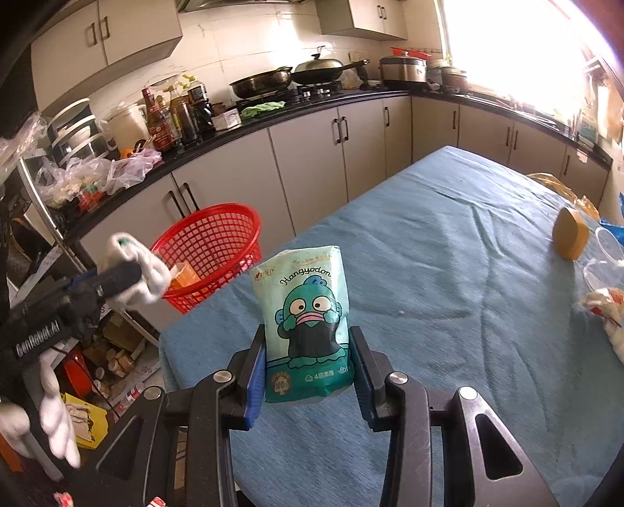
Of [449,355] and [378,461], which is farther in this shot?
[449,355]

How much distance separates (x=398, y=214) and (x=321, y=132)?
0.85 metres

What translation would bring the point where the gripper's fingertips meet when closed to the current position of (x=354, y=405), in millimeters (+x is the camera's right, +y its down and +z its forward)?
(34, 64, 26)

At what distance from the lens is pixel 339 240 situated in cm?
27.9

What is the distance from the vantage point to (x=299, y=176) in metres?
1.00

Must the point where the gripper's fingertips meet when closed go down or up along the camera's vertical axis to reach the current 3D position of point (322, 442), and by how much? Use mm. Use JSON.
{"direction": "down", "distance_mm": 87}

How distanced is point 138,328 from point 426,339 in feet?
3.42

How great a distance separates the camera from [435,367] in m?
0.16

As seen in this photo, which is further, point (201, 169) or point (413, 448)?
point (201, 169)

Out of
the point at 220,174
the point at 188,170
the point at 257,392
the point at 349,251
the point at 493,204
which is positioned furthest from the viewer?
the point at 220,174

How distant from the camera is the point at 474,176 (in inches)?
14.07

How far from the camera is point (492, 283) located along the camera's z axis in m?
0.20

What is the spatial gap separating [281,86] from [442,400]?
1219mm

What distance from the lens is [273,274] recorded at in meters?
0.12

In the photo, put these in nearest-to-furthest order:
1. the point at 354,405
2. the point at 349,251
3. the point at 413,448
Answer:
the point at 413,448 → the point at 354,405 → the point at 349,251

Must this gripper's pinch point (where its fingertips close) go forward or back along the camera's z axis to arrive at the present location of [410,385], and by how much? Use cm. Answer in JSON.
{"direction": "back", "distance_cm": 6.1}

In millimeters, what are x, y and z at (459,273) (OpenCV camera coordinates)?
(162, 5, 218)

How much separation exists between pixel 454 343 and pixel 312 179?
3.333 ft

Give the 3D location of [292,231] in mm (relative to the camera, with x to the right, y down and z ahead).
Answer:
(-71, -181, 1140)

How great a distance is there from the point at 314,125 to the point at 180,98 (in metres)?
0.57

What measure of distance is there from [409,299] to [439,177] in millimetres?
285

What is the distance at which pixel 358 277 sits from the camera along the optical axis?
0.24 metres

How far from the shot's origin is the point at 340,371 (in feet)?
0.29

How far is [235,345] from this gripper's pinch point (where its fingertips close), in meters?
0.11

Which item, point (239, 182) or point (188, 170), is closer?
point (188, 170)

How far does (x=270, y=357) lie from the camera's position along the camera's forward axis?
0.316ft

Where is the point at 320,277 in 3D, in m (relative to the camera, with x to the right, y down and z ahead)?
(0.006, 0.004, 0.112)
